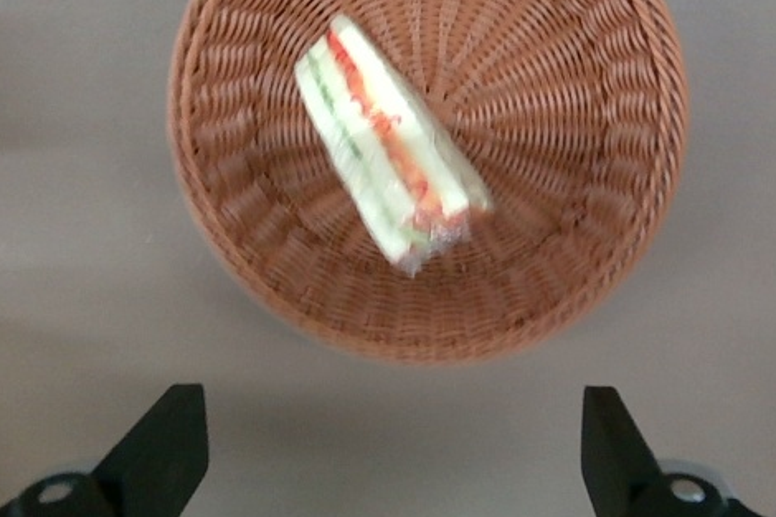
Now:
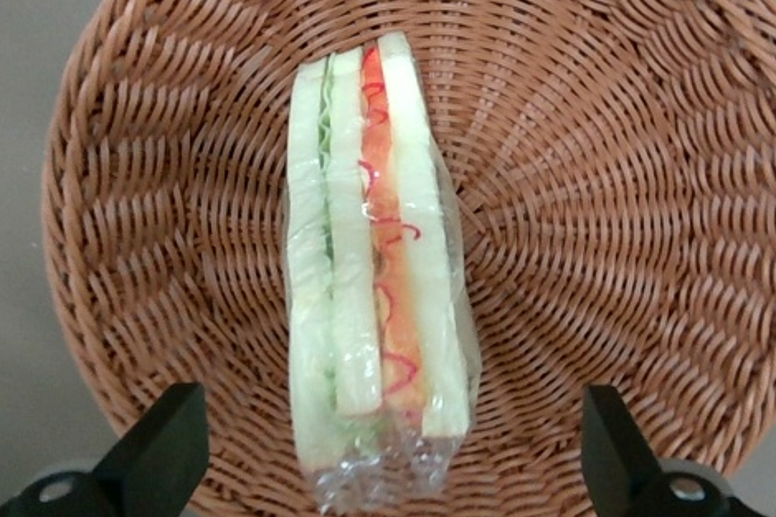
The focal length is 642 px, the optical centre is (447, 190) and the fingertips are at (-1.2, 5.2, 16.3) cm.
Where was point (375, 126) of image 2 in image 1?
[351, 74]
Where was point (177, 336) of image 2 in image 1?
[306, 267]
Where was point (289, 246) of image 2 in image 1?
[335, 162]
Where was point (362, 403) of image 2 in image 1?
[406, 214]
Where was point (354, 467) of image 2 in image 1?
[417, 254]
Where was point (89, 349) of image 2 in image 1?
[261, 290]
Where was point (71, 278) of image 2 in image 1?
[231, 253]
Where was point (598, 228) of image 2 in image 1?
[536, 103]
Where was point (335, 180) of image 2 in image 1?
[343, 115]
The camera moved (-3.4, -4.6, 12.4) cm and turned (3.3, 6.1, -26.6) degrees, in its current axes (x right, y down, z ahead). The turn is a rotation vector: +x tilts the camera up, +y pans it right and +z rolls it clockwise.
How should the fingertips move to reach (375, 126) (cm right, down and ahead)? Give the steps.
Match in image 1: (351, 74)
Lens distortion: small
Without the rotation = (351, 74) rotated by (-3.3, -6.1, 26.6) degrees = (338, 63)
Parallax in y = 63 - 126 = -63 px
Pixels from centre = 63 - 190 = -127 px
Depth = (focal length · move down - pixels from centre · move ahead) / parallax = (642 · (-4.6) - (-127) · 12.4) / (-63) = (-2953.2 - (-1574.8)) / (-63) = -1378.4 / (-63) = 21.9 cm
Right of the camera = (x - centre x) · depth / focal length = (375 - 447) · 21.9 / 642 = -2.5 cm
Down from the camera = (y - centre y) · depth / focal length = (126 - 190) · 21.9 / 642 = -2.2 cm
From the fingertips = (right, down, depth) - fingertips = (-2.5, -2.2, 21.9) - (-1.2, 5.2, 16.3) = (-1.3, -7.4, 5.6) cm
Between the fingers? no
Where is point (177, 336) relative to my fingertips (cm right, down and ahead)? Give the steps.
Match in image 1: (306, 267)
Lens distortion: small
Without the rotation = (306, 267) rotated by (-3.3, -6.1, 26.6) degrees = (205, 216)
Parallax in y = 216 - 336 = -120 px
Pixels from centre = 216 - 190 = 26 px
Depth = (focal length · move down - pixels from centre · move ahead) / parallax = (642 · (-4.6) - 26 · 12.4) / (-120) = (-2953.2 - 322.4) / (-120) = -3275.6 / (-120) = 27.3 cm
Right of the camera = (x - centre x) · depth / focal length = (177 - 447) · 27.3 / 642 = -11.5 cm
Down from the camera = (y - centre y) · depth / focal length = (336 - 190) · 27.3 / 642 = 6.2 cm
From the fingertips = (right, down, depth) - fingertips = (-11.5, 6.2, 27.3) - (-1.2, 5.2, 16.3) = (-10.3, 1.0, 11.0) cm
Between the fingers? no
